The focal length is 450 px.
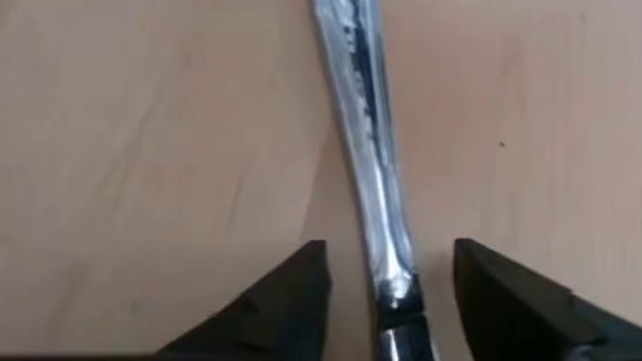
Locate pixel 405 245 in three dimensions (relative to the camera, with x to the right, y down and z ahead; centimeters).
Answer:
(1.9, 1.5, 10.0)

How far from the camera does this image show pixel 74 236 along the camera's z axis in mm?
106

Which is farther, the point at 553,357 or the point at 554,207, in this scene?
the point at 554,207

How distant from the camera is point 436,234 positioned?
4.26 inches

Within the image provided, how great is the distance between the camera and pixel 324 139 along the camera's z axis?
113 mm

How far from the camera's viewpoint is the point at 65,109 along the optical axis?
115 millimetres

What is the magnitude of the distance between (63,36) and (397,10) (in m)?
0.09

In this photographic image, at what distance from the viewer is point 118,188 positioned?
0.11 metres

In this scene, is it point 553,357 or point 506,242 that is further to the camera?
point 506,242

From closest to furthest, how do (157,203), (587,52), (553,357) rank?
(553,357)
(157,203)
(587,52)

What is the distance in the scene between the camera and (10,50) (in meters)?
0.12

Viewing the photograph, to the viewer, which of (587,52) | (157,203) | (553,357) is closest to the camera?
(553,357)

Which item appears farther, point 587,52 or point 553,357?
point 587,52

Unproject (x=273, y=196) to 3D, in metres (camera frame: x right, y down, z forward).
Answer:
(-0.011, 0.004, 0.108)

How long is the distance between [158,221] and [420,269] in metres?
0.06

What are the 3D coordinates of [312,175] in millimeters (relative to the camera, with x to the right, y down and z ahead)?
(-2, -1, 110)

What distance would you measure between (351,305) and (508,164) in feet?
0.19

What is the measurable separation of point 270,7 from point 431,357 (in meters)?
0.10

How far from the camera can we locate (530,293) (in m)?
0.07

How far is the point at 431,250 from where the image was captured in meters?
0.11

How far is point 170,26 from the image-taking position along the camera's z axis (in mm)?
123

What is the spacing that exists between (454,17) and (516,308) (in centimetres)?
9.4
